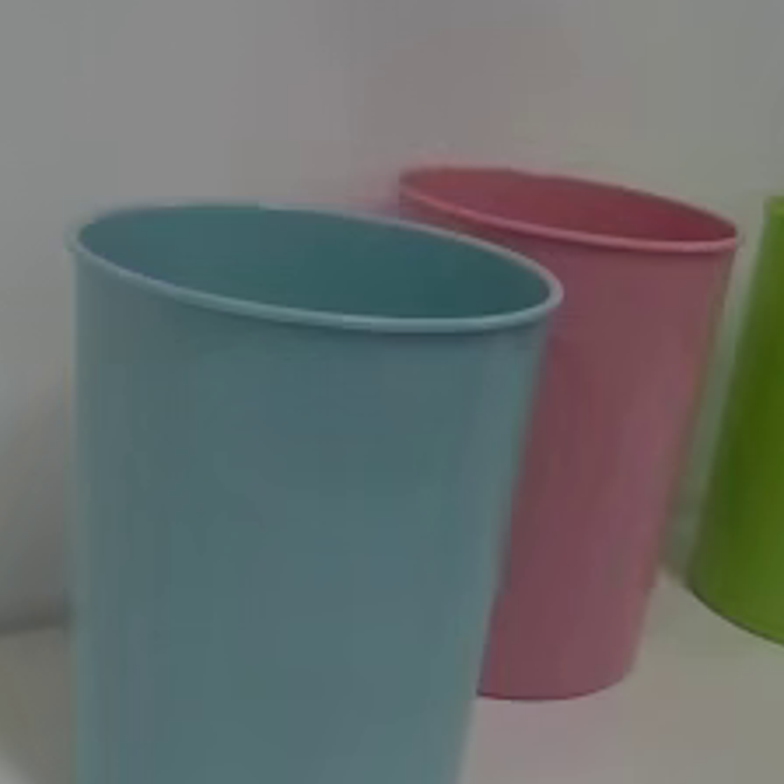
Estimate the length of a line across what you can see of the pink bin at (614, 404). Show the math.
Real size ≈ 24.3 cm
Edge pixels: (568, 180), (568, 694)
Size in pixels = 694 − 180 = 514 px
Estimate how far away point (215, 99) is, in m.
0.562
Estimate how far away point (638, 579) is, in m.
0.631
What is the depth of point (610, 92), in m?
0.683
